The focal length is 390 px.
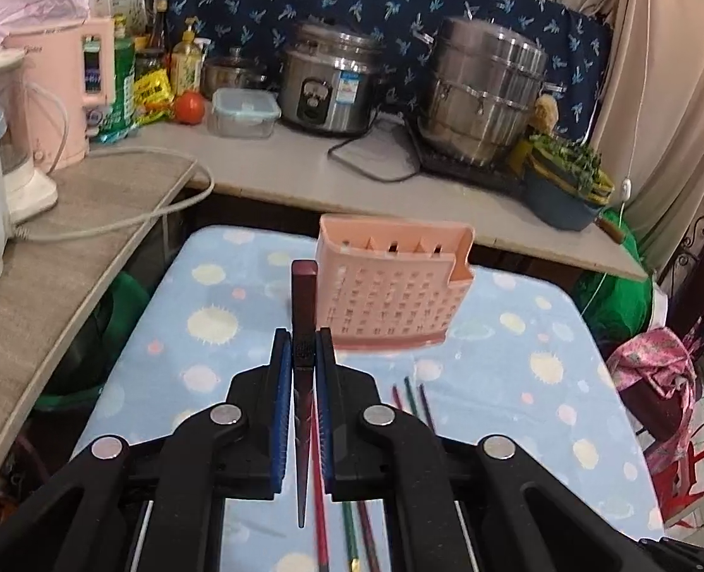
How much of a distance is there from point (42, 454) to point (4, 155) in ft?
1.53

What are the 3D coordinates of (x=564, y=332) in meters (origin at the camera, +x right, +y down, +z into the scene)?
(0.361, 0.088, 0.586)

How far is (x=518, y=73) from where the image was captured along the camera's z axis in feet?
2.26

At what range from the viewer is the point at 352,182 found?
0.74 meters

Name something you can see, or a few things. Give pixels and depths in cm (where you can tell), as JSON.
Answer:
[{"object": "rice cooker", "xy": [333, 87], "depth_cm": 79.9}, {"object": "wooden counter", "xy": [4, 308], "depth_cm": 28.5}, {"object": "vegetable tub", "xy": [564, 182], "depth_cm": 75.0}, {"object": "pink perforated utensil basket", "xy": [389, 291], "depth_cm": 41.8}, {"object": "pink kettle", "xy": [67, 98]}, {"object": "dark maroon chopstick", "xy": [301, 294], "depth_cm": 11.3}]

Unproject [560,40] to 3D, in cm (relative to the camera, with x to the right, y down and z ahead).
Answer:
(69.8, -73.6, 92.4)

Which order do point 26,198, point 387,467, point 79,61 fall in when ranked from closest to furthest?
point 387,467
point 26,198
point 79,61

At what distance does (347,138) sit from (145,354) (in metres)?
0.73

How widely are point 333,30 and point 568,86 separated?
76.3 centimetres

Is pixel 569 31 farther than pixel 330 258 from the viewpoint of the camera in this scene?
Yes

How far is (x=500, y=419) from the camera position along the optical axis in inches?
16.87

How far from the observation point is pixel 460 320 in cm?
55.5

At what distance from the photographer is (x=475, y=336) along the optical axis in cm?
53.4

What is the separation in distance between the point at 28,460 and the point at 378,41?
3.638 feet

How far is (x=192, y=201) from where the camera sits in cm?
52.6

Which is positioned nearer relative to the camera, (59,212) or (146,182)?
(59,212)

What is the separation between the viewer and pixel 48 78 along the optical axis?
389 mm

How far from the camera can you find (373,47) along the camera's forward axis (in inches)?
31.18
